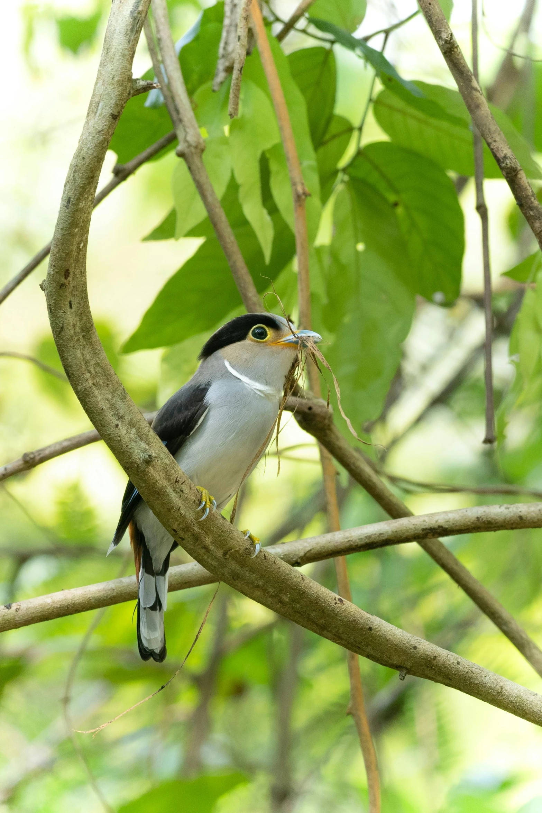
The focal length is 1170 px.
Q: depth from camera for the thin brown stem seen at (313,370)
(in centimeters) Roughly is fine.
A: I'd say 54cm.
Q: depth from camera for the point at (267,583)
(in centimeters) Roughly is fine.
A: I'd say 42cm.
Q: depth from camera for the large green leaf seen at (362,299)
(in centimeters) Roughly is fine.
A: I'd say 56cm.
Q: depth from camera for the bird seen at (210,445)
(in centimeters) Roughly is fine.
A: I'd say 54cm.
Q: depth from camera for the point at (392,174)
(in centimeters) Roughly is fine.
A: I'd say 57cm.
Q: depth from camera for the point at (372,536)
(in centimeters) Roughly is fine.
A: I'd say 46cm.
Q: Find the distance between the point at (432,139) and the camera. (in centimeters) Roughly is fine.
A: Depth: 57cm.
